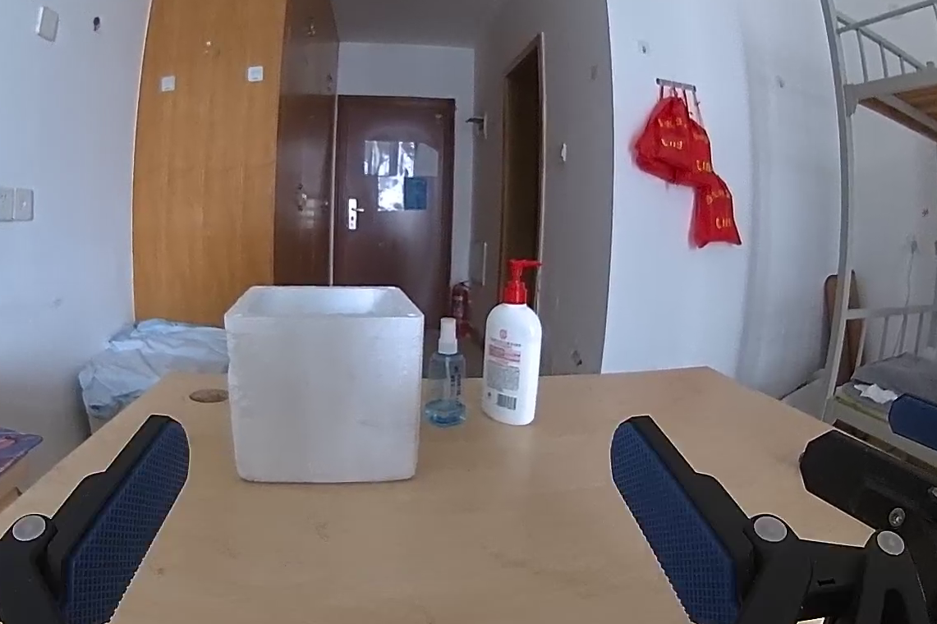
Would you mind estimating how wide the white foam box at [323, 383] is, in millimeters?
169 mm
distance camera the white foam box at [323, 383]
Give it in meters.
0.426 m
